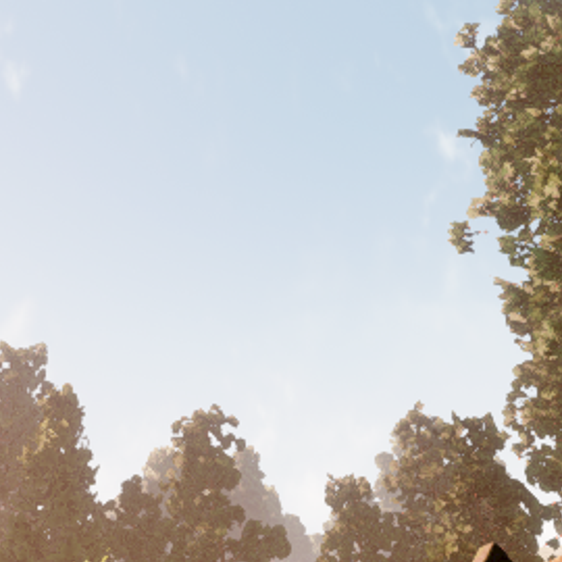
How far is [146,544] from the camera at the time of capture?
52.0 m

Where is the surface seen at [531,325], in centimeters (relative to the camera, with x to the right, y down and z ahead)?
(1897, 366, 5200)

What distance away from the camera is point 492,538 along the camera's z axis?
137 ft

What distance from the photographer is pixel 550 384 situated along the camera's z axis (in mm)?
48173

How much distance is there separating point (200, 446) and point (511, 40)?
38.5 meters

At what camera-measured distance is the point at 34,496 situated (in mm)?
53599

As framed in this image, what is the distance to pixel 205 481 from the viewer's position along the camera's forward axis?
54.3 meters

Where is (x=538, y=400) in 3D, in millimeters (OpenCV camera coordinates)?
(18429, 8882, 48973)

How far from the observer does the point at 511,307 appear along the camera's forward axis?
44936mm

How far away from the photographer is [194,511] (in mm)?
52101

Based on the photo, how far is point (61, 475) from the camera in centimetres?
5172

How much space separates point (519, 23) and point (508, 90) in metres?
5.85

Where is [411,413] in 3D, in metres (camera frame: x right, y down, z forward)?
(11.22, 11.84, 58.63)

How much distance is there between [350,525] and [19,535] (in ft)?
82.4

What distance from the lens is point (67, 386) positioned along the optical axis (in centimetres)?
5792
